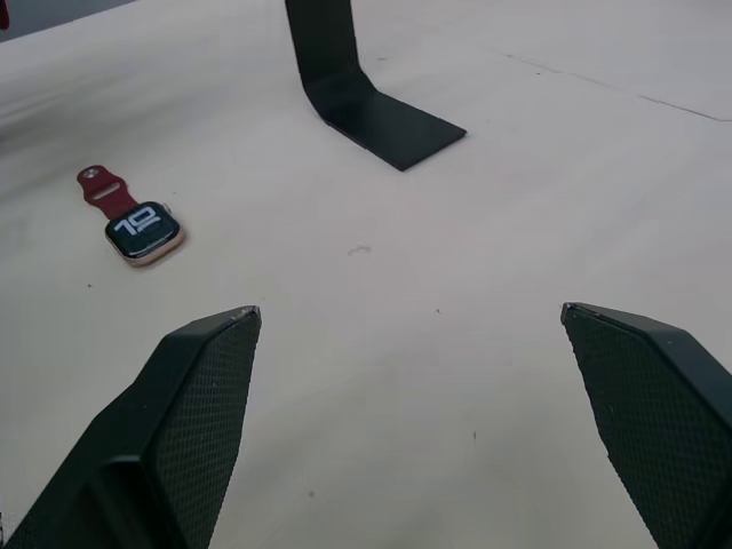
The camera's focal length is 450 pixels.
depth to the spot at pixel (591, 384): 3.6 in.
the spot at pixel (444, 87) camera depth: 13.5 in.
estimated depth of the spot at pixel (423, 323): 7.5 in.
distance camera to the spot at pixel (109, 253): 10.2 in.
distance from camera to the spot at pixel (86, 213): 11.3 in.
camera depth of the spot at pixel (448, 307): 7.6 in.
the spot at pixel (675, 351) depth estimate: 2.7 in.
